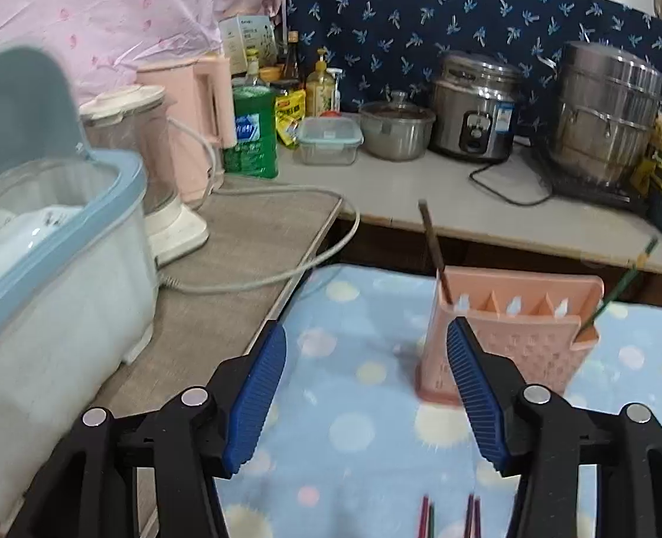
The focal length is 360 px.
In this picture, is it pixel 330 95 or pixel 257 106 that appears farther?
pixel 330 95

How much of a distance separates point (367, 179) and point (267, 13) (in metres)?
0.716

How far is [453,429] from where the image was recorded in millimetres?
352

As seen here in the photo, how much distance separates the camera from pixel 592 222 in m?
0.628

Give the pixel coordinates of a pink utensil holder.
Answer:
(511, 349)

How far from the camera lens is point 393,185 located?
2.381 ft

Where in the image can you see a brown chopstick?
[433,248]

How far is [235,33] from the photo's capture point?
2.691ft

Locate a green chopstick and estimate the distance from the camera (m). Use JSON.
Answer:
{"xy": [623, 284], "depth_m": 0.293}

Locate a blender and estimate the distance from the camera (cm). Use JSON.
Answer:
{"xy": [157, 178], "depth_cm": 51.1}

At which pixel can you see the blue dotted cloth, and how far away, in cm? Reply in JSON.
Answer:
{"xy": [352, 437], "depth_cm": 35.1}

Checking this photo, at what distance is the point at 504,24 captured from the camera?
785 mm

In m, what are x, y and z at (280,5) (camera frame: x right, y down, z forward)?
(-0.188, -0.844, 0.948)

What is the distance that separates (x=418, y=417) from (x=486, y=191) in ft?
1.760

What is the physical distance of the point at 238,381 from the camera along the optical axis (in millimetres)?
88

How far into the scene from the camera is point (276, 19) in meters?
0.984

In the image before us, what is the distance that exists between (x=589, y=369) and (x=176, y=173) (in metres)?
0.696

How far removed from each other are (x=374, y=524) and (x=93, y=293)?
0.309 m

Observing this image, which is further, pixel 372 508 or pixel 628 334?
pixel 628 334

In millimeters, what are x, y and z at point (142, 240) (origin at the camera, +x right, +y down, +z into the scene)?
(-172, -22, 299)

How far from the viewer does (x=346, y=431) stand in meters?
0.356

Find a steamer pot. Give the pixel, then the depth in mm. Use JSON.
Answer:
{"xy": [606, 118], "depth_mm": 556}

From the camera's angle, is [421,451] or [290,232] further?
[290,232]
